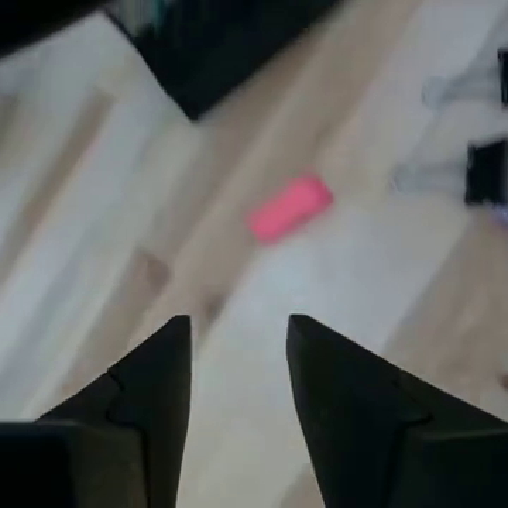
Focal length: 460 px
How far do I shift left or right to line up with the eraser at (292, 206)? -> 44 millimeters to the right
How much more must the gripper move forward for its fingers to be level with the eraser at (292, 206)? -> About 169 millimeters
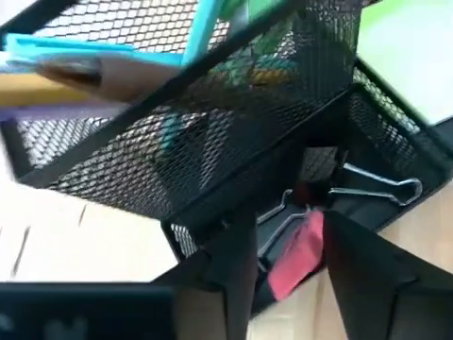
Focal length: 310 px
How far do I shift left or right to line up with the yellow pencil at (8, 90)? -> 71 millimeters to the left
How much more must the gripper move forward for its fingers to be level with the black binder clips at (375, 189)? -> About 35 millimeters
